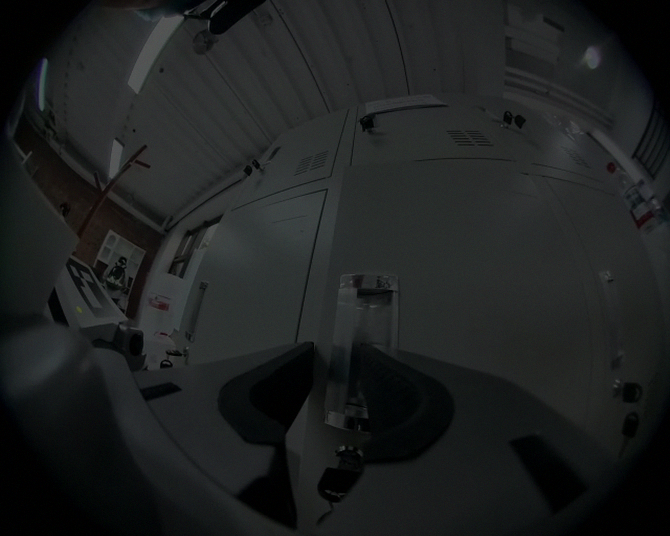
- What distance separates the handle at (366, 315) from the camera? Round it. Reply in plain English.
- Seen from the camera, the handle at (366, 315) lies at a depth of 12 cm.
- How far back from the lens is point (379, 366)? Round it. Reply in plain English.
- The range from the camera to point (379, 366) is 8 cm.
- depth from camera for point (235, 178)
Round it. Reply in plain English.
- As far as I can tell, point (235, 178) is 169 cm from the camera.
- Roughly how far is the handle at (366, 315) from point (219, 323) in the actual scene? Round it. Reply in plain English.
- As the crow flies, the handle at (366, 315) to point (219, 323) is 20 cm.
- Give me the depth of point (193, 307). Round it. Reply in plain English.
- Point (193, 307) has a depth from the camera of 23 cm.
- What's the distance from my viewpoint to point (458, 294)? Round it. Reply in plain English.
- Point (458, 294) lies at roughly 11 cm from the camera.
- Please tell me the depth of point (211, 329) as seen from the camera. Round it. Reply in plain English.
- The camera is separated from point (211, 329) by 19 cm.
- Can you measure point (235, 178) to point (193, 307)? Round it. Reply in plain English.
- The direct distance between point (235, 178) and point (193, 307) works out to 217 cm.
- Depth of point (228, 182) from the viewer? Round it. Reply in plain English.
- The z-distance from the camera to point (228, 182) is 175 cm.
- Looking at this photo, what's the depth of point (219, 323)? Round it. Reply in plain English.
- The depth of point (219, 323) is 18 cm.
